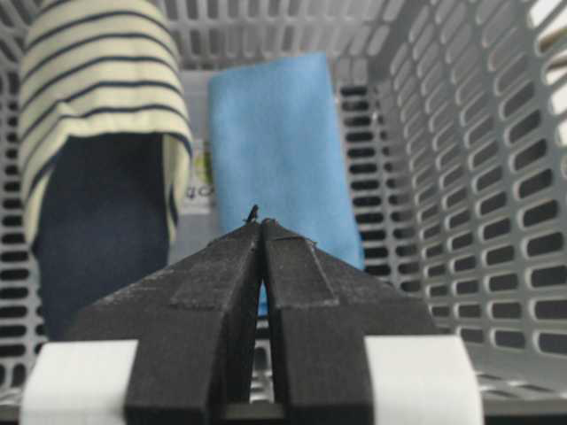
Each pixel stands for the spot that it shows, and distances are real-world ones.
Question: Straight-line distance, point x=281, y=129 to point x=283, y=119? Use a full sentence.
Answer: The direct distance between point x=281, y=129 and point x=283, y=119 works out to 0.3 in.

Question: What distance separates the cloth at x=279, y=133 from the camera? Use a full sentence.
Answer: The camera sees the cloth at x=279, y=133 at a depth of 13.6 in.

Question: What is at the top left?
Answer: striped cream and dark fabric

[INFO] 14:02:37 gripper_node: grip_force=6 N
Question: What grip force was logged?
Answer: The logged grip force was 6 N.

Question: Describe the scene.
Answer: A gripper reaches into a grey plastic basket with slotted walls. Inside are a light blue folded cloth and, to its left, a dark item with cream-and-dark striped fabric.

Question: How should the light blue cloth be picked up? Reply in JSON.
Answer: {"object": "light blue cloth", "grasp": "pinch a raised fold or edge", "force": "gentle", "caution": "avoid catching the basket's holes"}

